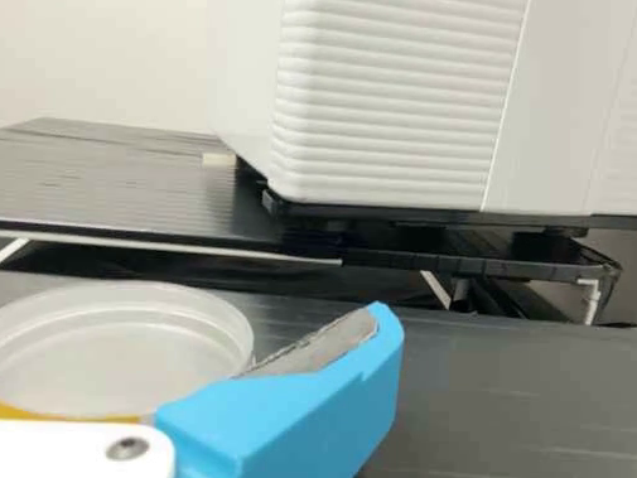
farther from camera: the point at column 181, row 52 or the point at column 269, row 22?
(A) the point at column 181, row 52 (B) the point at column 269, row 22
(A) the point at column 181, row 52
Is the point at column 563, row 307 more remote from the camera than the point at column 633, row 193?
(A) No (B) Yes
(B) Yes
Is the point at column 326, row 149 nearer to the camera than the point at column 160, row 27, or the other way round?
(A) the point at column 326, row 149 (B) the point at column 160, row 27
(A) the point at column 326, row 149
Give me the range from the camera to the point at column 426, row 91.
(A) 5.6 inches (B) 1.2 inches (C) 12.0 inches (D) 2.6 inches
(C) 12.0 inches
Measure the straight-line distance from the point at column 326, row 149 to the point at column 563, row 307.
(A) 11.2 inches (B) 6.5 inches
(A) 11.2 inches
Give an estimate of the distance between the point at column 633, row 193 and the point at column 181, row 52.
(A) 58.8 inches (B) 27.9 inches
(B) 27.9 inches
